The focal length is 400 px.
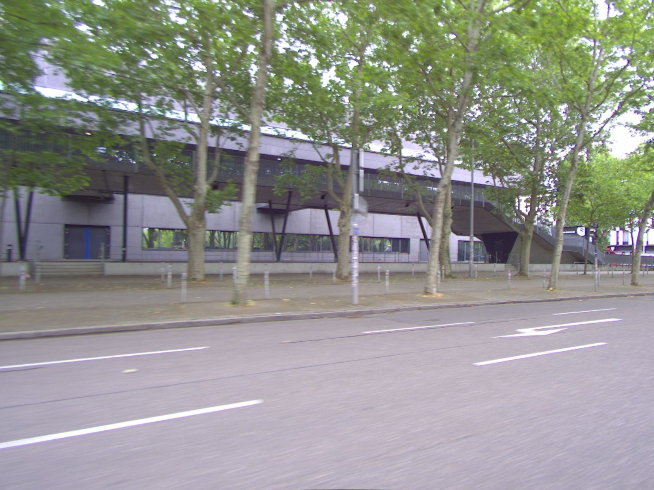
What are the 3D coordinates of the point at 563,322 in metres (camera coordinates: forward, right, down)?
(8.54, 5.19, 1.63)

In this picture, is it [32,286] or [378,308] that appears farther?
[32,286]

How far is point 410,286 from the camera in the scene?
17.2 metres

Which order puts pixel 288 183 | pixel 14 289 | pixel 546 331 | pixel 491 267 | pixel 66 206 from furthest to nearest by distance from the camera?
pixel 66 206, pixel 491 267, pixel 288 183, pixel 14 289, pixel 546 331

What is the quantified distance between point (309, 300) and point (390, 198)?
826 inches

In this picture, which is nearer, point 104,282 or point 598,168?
point 104,282

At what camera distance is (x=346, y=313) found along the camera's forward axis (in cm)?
1086

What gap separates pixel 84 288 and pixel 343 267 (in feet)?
37.3

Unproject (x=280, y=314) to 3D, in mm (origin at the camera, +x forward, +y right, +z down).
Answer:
(10567, -1204, 1739)

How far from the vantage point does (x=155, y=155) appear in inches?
787

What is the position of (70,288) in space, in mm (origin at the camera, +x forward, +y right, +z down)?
(14641, -8997, 1471)

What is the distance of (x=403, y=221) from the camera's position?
45773 millimetres

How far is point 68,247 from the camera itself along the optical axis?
31.8 metres

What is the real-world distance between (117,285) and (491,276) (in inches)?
791

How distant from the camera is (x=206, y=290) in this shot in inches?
575

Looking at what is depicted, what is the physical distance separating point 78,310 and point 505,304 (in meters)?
11.9

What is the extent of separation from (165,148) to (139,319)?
13.1 metres

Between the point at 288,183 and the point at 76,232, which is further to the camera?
the point at 76,232

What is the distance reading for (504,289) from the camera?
658 inches

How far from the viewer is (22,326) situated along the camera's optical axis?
829 cm

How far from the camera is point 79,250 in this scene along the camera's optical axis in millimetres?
32154

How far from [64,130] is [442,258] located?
64.7 ft

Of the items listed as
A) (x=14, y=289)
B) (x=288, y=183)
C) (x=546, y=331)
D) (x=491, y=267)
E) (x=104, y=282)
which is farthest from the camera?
(x=491, y=267)
